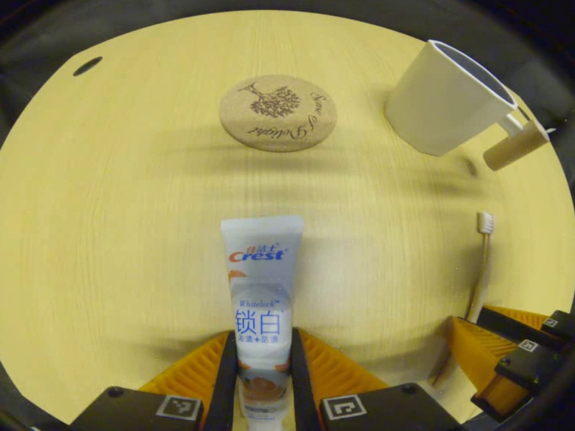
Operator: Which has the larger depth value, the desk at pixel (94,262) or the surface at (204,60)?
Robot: surface at (204,60)
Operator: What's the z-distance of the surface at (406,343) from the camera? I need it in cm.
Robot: 13.0
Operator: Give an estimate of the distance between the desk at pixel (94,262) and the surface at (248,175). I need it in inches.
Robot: 4.9
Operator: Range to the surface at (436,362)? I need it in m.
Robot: 0.129
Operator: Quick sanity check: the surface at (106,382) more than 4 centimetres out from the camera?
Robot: Yes.
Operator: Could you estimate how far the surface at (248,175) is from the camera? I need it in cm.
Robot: 14.0
